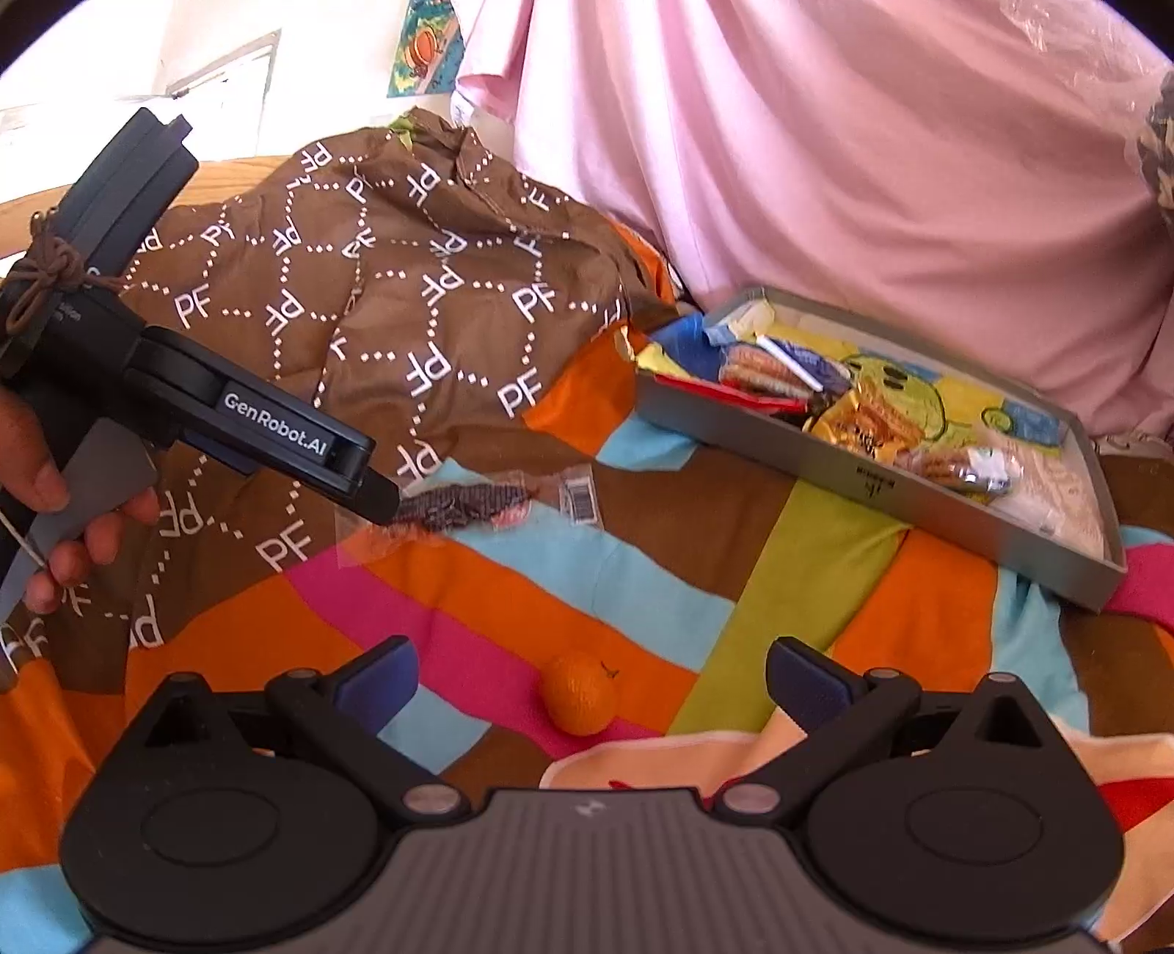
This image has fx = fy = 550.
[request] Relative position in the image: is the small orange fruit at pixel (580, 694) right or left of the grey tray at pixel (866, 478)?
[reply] left
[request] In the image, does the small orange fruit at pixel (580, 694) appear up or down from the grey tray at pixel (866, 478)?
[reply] down
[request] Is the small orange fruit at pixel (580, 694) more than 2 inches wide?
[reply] no
